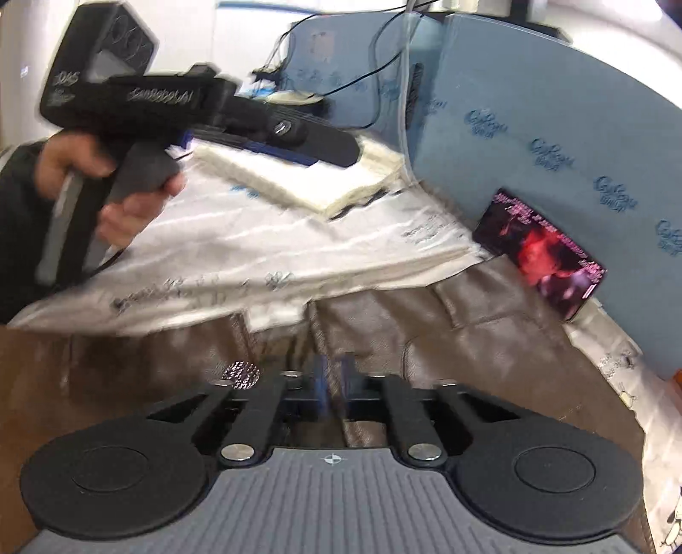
**Looking at this photo, is the surface at [411, 419] farther from the camera than the surface at [470, 335]?**
no

**How much distance separates the camera from the surface at [556, 190]? Roughly is fine.**
about 27 cm

**the depth at the surface at [504, 67]? Roughly is fine.**
about 26 cm

